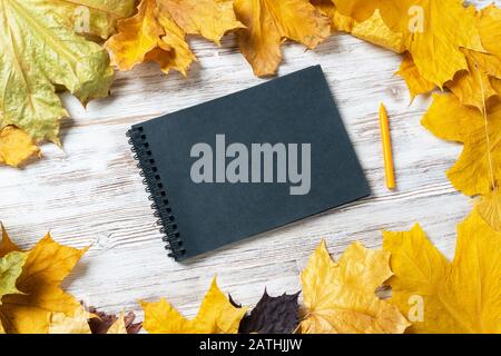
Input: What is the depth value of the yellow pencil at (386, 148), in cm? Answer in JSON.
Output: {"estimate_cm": 115}
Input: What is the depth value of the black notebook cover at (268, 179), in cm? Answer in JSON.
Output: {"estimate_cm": 114}
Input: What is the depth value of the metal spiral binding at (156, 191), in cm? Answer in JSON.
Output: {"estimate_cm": 113}
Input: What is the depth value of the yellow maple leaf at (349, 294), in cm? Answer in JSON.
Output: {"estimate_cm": 110}
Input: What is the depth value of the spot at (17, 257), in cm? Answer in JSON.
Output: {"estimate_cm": 108}
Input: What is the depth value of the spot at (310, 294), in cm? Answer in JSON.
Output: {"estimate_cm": 112}
